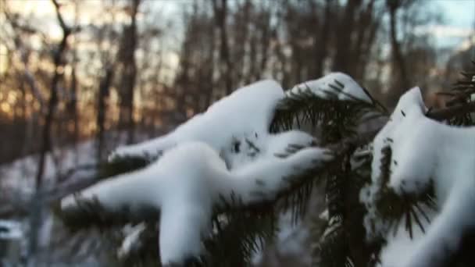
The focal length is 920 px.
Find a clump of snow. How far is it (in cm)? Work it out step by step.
Position in the image: (219, 120)
Edges: (112, 158), (283, 95)
Span in the image = sqrt((283 - 112)^2 + (158 - 95)^2) = 182 px
Physical span: about 15.0 cm
Depth = focal length * physical span / span in the image = 920 * 15.0 / 182 = 75.8 cm
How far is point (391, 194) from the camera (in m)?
0.61
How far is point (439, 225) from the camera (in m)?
0.59
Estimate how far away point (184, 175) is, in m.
0.65
